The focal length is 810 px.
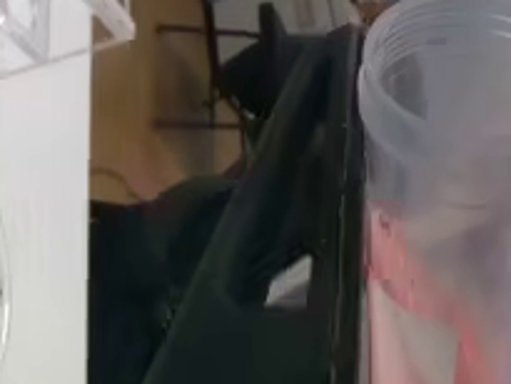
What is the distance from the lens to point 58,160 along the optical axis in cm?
42.2

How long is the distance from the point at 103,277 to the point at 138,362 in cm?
11.3

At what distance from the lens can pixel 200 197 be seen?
45.94 inches

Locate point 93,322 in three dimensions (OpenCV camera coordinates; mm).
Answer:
(-168, 138, 939)

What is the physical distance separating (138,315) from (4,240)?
1.770 ft

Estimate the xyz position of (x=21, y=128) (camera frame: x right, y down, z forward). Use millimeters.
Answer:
(-106, -31, 397)

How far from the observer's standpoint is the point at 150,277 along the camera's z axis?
0.915m

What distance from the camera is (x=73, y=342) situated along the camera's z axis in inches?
15.60

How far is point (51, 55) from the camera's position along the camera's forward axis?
1.440 feet

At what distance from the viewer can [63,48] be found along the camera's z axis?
1.490 feet

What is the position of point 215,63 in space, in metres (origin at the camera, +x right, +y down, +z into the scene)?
(-0.153, -0.527, 3.359)

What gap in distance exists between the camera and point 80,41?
47.7cm

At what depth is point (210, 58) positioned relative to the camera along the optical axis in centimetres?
335.3

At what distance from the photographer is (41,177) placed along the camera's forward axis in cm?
40.3
